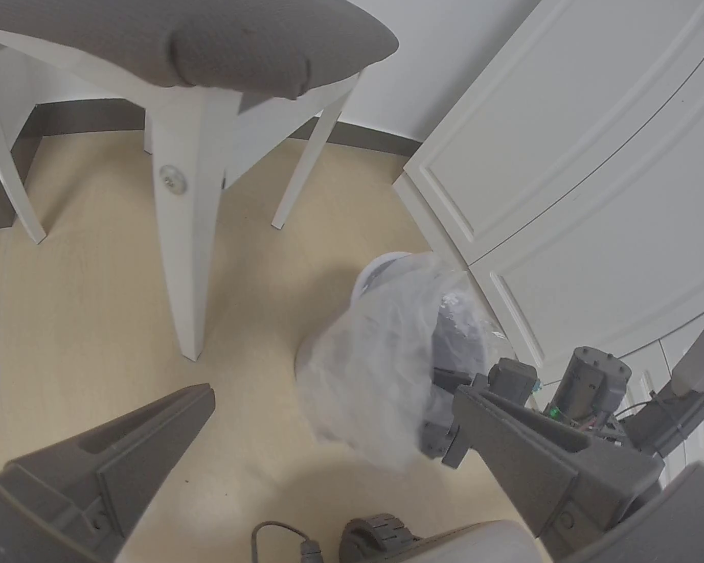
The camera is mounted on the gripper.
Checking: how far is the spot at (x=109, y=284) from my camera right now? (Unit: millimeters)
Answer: About 339 mm
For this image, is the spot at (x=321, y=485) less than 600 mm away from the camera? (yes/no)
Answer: Yes
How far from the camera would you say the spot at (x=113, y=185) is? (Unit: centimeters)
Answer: About 40.2 cm
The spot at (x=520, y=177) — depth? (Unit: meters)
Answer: About 0.586 m
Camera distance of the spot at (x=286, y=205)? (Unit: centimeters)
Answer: About 51.9 cm
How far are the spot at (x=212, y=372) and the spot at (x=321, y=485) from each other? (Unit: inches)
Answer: About 10.1 in
